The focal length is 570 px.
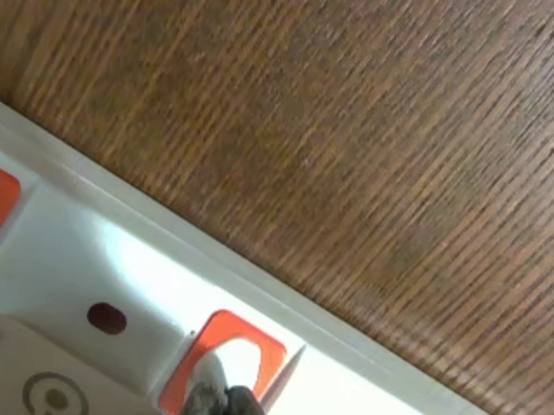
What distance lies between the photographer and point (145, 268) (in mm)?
94

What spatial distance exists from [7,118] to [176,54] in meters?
0.033

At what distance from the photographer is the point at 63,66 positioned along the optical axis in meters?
0.103

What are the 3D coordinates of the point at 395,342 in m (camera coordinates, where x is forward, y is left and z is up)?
(0.126, -0.025, -0.030)

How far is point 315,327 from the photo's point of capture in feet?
0.358

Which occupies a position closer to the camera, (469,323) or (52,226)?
(52,226)

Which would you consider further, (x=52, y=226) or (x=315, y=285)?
(x=315, y=285)

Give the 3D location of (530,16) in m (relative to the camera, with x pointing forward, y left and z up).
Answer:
(0.101, -0.043, 0.033)

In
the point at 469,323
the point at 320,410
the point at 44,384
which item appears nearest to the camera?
the point at 44,384

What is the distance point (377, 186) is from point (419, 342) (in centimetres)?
3.8

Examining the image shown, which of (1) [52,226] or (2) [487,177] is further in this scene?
(2) [487,177]

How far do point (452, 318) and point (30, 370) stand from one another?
86 millimetres

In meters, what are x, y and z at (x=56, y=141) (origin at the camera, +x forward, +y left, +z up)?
(0.102, 0.041, 0.012)

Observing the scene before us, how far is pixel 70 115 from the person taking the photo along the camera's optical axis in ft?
0.350

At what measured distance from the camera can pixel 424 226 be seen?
116 mm

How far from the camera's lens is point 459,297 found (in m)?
0.122

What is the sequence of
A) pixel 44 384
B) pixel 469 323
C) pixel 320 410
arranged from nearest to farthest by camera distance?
pixel 44 384
pixel 320 410
pixel 469 323

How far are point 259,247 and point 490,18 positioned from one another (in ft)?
0.197

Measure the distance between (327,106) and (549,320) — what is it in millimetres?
66

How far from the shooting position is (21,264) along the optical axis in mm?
91

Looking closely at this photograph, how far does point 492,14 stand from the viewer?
0.101 m

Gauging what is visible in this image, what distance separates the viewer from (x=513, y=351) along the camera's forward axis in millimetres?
127

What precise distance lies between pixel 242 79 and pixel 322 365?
54 millimetres
